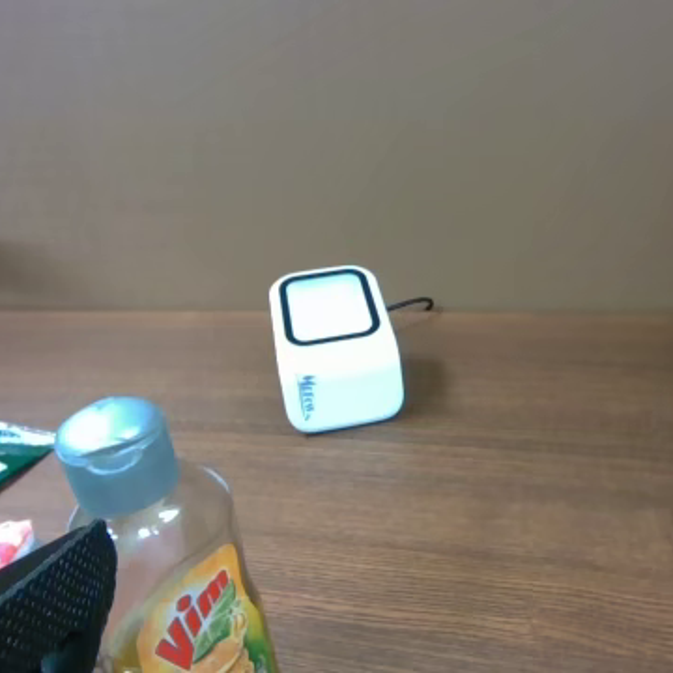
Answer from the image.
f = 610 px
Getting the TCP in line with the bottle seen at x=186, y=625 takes 7.0 centimetres left and 9.1 centimetres down.
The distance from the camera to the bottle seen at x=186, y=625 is 19.0 centimetres.
